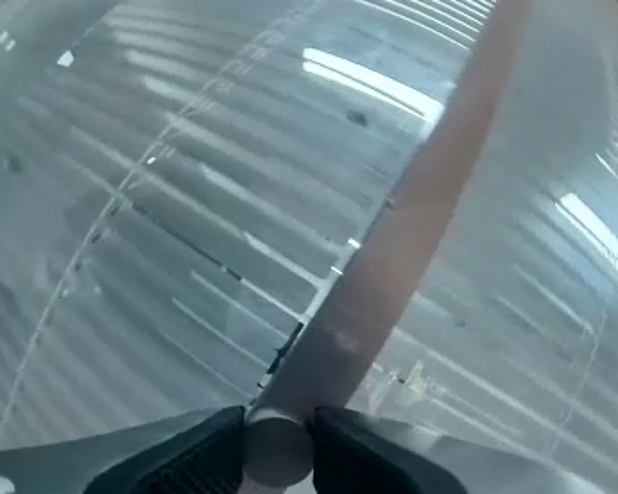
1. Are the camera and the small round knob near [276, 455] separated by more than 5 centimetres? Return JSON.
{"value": true}
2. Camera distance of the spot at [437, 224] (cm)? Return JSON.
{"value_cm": 13.1}
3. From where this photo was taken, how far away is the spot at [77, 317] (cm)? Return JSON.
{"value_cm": 15.2}
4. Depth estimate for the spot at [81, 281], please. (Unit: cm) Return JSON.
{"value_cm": 15.9}
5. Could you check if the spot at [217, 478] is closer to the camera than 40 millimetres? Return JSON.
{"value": false}
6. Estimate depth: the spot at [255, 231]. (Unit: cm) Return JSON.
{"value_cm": 17.4}
